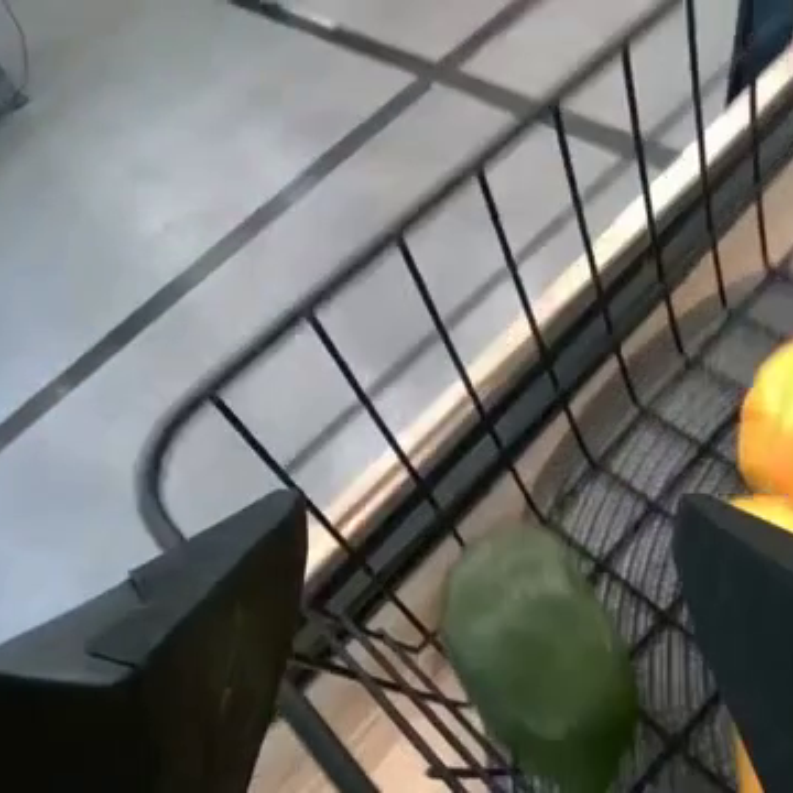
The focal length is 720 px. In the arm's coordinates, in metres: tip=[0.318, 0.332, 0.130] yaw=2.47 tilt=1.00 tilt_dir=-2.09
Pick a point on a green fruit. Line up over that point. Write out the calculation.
Green fruit: pixel (536, 648)
Going straight down, the gripper lands at: (570, 689)
Error right in the picture: about -0.008 m
Error up in the picture: about 0.010 m
Picture right, in the arm's axes = (cos(yaw), sin(yaw)) = (cos(2.47), sin(2.47)) = (-0.783, 0.622)
Picture up, in the arm's axes = (-sin(yaw), cos(yaw)) = (-0.622, -0.783)
Move = error right * picture right + error up * picture up = -0.008 * (-0.783, 0.622) + 0.010 * (-0.622, -0.783) = (0.000, -0.013) m
New position = tip + move = (0.318, 0.332) + (0.000, -0.013) = (0.318, 0.319) m
Distance to move = sqrt(0.000^2 + (-0.013)^2) = 0.013 m
Lined up before moving (within 0.02 m)? 0.013 < 0.02, so yes
